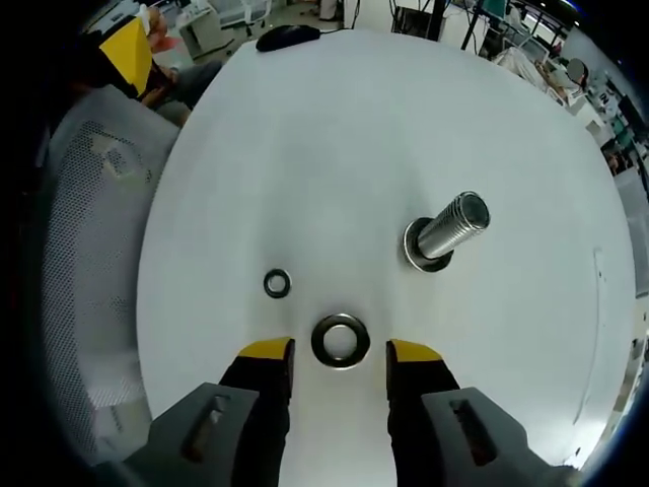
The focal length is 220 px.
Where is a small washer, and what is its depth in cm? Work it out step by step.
Pixel: (276, 274)
Opposite edges: (277, 269), (277, 298)
Size in pixels = 298 - 269 = 29 px
Physical size ≈ 1.9 cm
Distance from the camera = focal length · physical size / size in pixels = 220 · 1.9 / 29 = 14.4 cm
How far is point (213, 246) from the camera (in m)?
0.14
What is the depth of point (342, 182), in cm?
14.9
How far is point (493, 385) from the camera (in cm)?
10.4
